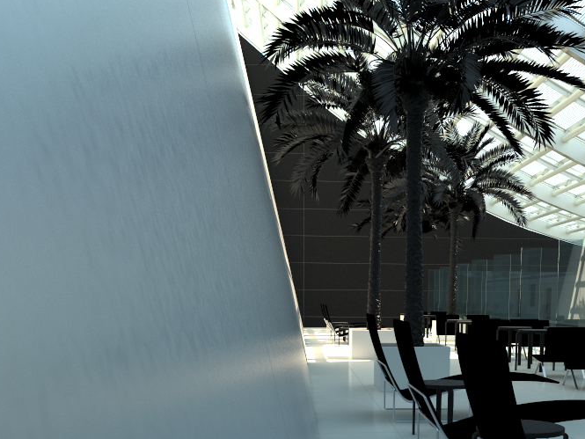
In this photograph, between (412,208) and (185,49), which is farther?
(412,208)

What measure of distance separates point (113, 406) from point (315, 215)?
3588 cm

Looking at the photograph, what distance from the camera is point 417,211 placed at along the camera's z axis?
1146cm

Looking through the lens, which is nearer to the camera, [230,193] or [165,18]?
[165,18]

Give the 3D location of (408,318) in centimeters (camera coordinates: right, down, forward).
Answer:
(171, 144, 1127)

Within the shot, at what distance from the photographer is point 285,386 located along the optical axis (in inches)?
101

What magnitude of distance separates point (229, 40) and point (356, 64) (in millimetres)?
4420

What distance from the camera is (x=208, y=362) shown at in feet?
2.71

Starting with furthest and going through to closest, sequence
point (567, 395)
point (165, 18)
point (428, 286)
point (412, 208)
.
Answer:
point (428, 286)
point (412, 208)
point (567, 395)
point (165, 18)

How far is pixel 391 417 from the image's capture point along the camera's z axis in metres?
8.27

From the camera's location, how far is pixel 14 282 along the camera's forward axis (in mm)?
320

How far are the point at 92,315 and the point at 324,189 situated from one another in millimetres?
35992

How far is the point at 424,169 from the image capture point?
2433cm

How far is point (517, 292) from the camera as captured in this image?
69.5 ft

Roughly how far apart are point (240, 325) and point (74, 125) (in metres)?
0.88

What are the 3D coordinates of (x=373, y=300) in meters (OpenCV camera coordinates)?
(1.79, 1.76, 17.07)

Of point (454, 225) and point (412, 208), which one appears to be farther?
point (454, 225)

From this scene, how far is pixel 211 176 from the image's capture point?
4.93ft

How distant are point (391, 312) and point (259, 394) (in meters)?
34.9

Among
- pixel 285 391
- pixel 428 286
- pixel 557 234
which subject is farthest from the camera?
pixel 557 234

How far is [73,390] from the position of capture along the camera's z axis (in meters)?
0.35

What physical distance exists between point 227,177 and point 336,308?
3411 centimetres

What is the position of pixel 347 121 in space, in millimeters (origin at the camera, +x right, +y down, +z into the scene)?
(933, -1571, 13328)
